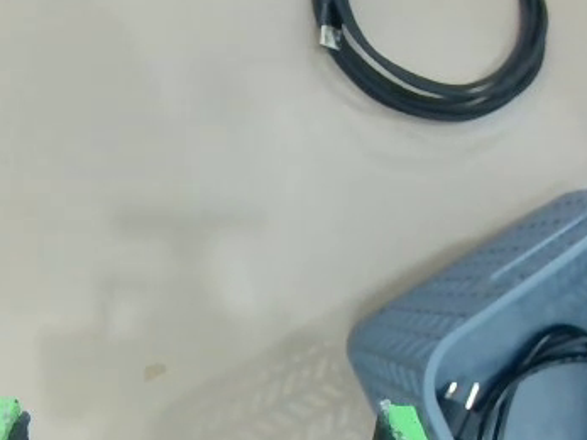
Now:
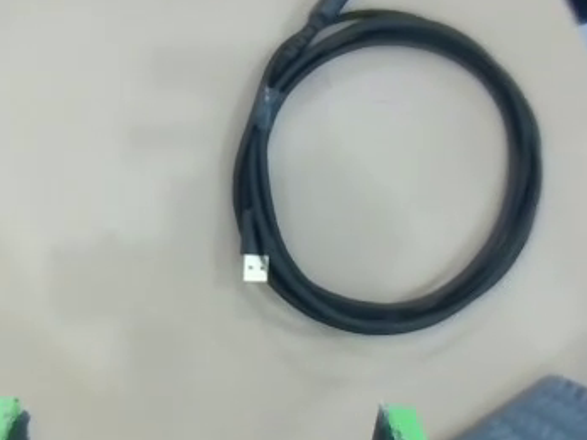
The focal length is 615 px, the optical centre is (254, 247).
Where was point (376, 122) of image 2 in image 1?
out of view
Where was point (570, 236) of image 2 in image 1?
[574, 77]
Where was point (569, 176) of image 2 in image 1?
[567, 31]
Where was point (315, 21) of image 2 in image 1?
out of view
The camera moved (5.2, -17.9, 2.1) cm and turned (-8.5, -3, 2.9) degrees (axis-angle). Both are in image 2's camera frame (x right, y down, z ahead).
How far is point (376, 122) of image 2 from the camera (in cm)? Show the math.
In image 1: out of view, so can't triangulate
Estimated depth ≈ 30.2 cm
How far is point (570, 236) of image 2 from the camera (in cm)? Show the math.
In image 1: (574, 77)
Lens distortion: too large to triangulate
Estimated depth ≈ 32.5 cm
